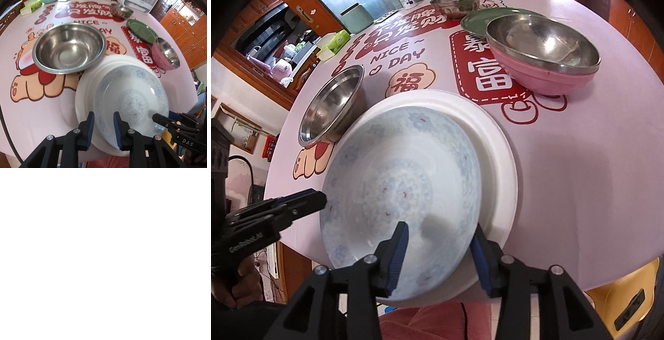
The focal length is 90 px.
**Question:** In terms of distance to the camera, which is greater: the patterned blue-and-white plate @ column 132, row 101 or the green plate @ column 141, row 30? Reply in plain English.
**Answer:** Of the patterned blue-and-white plate @ column 132, row 101 and the green plate @ column 141, row 30, the more remote from the camera is the green plate.

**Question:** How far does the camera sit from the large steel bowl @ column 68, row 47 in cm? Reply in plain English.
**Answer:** The photo places the large steel bowl @ column 68, row 47 at a depth of 20.1 centimetres.

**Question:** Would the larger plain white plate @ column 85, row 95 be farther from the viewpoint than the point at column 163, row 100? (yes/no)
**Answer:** No

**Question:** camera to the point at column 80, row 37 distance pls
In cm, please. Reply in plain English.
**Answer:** Measured from the camera, the point at column 80, row 37 is 19.9 centimetres away.

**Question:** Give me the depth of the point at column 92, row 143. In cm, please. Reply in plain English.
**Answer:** The depth of the point at column 92, row 143 is 12.6 centimetres.

